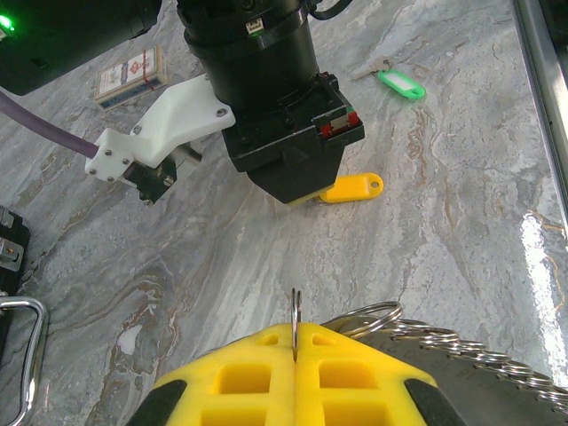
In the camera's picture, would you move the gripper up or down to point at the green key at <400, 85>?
up
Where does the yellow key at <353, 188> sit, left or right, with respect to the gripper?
right
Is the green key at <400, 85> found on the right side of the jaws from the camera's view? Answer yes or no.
yes
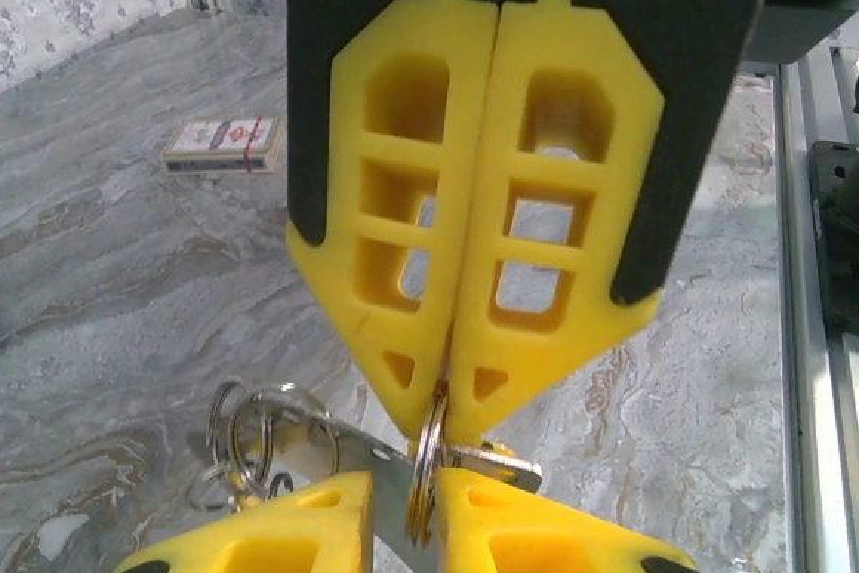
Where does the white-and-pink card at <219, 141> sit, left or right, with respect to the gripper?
left
